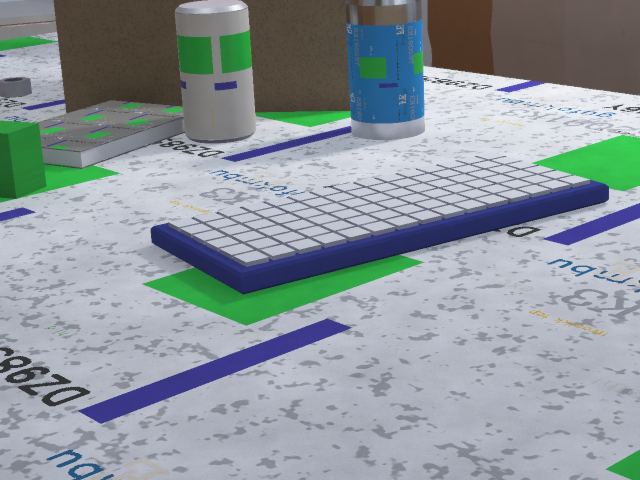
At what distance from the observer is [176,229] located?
0.861 metres

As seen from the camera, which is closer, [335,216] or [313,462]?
[313,462]

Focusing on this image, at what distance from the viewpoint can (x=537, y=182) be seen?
917mm

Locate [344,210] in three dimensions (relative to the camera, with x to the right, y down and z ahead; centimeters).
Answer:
(1.7, -2.0, 87.5)

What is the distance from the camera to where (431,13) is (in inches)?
66.97

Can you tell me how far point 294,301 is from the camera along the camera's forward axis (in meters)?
0.759

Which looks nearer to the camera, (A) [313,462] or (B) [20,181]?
(A) [313,462]

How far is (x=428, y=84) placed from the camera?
1.372 m

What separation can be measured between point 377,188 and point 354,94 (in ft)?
0.782

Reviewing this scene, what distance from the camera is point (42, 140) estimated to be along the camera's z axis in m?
1.136

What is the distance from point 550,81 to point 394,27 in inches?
20.37

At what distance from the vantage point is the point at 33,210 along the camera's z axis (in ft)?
3.208

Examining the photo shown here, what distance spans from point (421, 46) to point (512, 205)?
30.2cm

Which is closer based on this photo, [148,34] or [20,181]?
[20,181]

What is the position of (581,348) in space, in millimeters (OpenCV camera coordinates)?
(137, 57, 670)

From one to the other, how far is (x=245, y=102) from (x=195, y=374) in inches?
20.87

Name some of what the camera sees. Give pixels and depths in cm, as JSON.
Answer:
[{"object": "nut", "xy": [15, 87], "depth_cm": 142.0}, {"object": "can", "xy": [216, 70], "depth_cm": 113.5}]

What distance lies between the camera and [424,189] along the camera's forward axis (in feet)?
3.002
